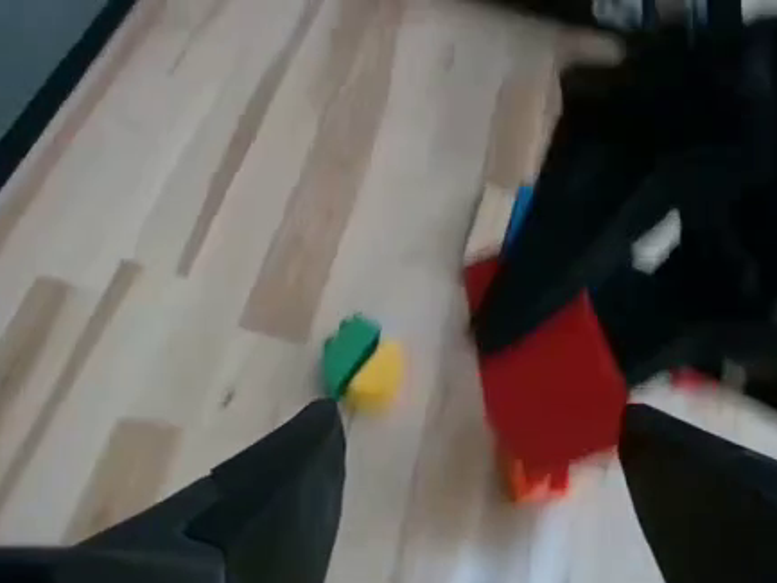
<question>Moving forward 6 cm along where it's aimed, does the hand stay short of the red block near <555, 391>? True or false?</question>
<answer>False</answer>
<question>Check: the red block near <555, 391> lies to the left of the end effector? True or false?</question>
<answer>False</answer>
